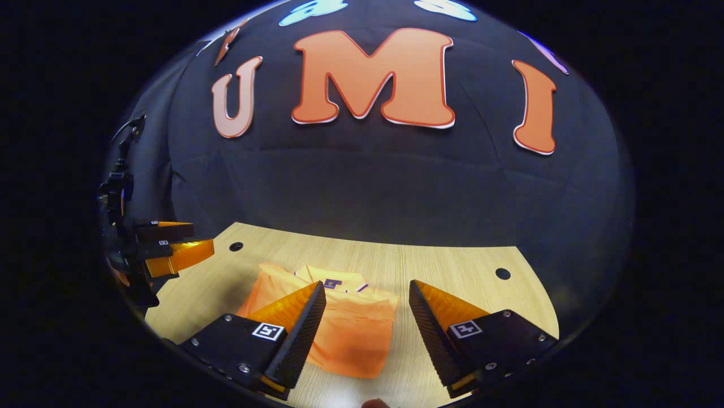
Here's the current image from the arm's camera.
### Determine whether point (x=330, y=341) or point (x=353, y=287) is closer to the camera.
point (x=330, y=341)

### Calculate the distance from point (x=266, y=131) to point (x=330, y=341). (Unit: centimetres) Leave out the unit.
53.9

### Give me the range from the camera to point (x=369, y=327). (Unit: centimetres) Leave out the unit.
26.9

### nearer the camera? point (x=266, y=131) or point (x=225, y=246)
point (x=266, y=131)

